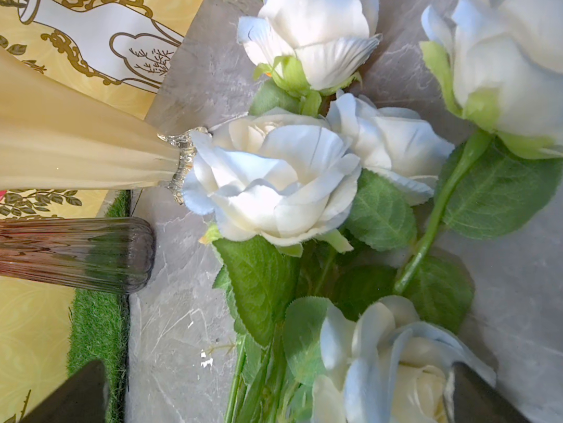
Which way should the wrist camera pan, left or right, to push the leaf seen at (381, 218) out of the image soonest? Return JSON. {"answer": "left"}
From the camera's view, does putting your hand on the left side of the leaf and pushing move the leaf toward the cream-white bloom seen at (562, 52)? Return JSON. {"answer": "yes"}
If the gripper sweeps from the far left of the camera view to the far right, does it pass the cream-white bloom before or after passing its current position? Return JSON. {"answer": "after"}
